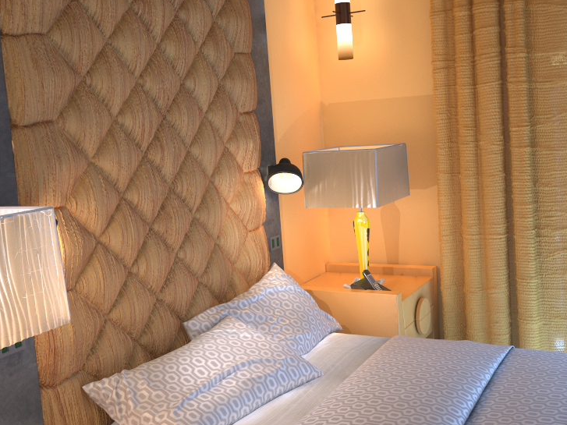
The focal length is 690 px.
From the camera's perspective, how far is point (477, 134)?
3700 mm

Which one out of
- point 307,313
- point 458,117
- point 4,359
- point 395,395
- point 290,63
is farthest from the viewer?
point 290,63

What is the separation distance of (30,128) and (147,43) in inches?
26.7

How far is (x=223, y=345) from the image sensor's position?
2.77 m

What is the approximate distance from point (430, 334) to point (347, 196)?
42.6 inches

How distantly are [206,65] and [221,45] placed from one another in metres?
0.16

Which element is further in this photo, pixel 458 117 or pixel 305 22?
pixel 305 22

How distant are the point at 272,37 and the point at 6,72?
6.11 ft

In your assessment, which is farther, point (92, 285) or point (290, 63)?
point (290, 63)

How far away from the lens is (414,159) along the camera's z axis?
160 inches

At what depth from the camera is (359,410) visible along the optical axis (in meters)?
2.35

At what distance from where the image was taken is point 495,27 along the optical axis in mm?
3545

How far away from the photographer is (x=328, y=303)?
146 inches

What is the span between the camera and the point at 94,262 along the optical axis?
2.52 metres

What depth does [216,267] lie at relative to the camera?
3.17 metres

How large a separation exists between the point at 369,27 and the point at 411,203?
108 centimetres

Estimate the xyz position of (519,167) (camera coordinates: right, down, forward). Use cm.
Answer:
(123, -24, 359)

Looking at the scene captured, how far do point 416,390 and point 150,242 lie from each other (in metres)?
1.17

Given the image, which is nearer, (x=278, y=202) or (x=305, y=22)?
(x=278, y=202)

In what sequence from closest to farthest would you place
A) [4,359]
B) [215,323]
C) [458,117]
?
1. [4,359]
2. [215,323]
3. [458,117]

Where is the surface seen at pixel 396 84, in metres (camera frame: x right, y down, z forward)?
(0.67, -0.76, 4.06)

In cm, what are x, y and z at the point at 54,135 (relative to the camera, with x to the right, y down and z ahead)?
(-77, -26, 234)

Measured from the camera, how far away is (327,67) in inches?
168
